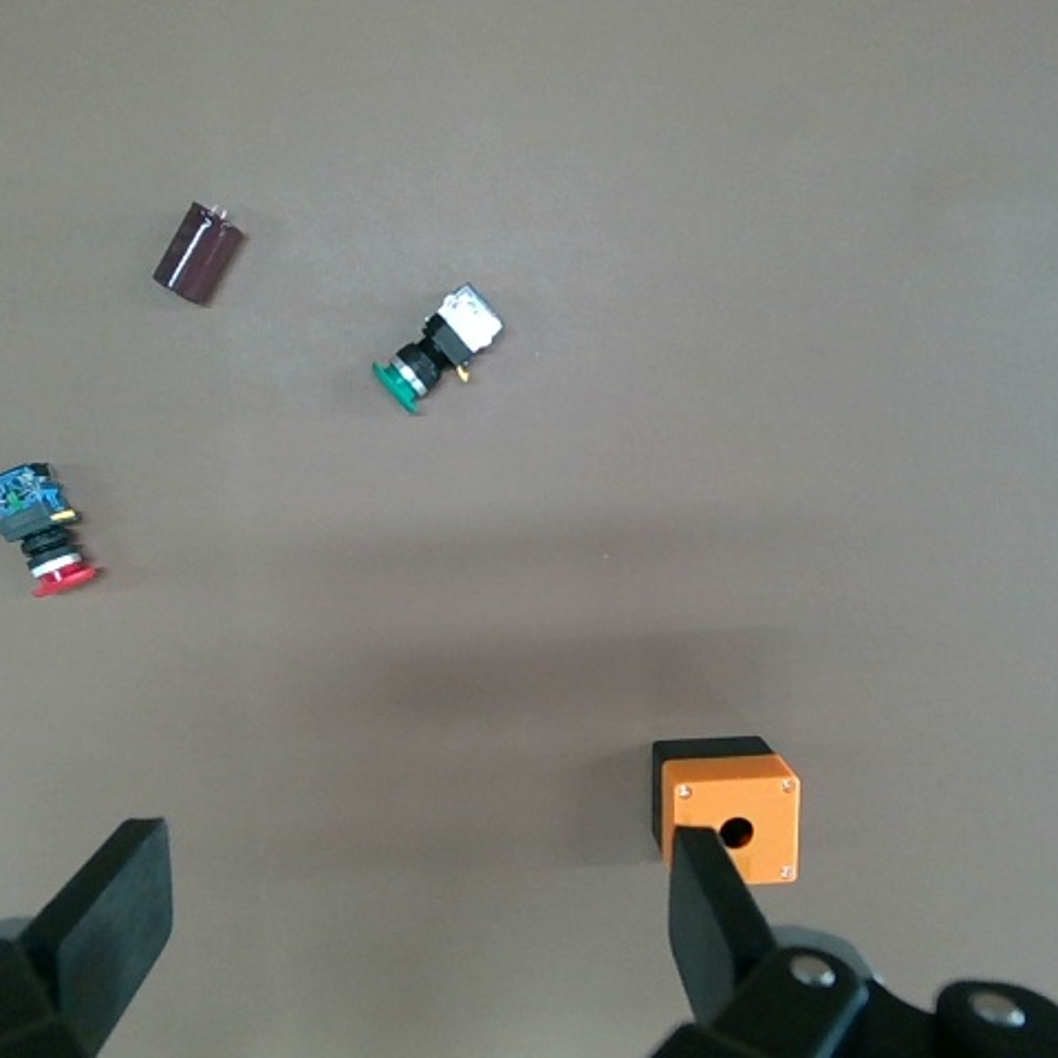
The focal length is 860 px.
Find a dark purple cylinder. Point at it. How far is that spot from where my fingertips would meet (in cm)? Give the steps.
Where the fingertips would meet: pixel (427, 843), depth ≈ 16.4 cm
Dark purple cylinder: pixel (197, 258), depth ≈ 49.3 cm
Forward = object depth − fingertip depth = 49.3 − 16.4 = 32.9 cm
Right of the fingertips ≈ -15.6 cm
Down from the fingertips ≈ -21.9 cm
Total distance = √(forward² + right² + down²) = √(32.9² + (-15.6)² + (-21.9)²) = 42.5 cm
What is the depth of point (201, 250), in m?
0.493
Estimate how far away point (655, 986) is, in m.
0.605
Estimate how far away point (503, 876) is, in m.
0.588
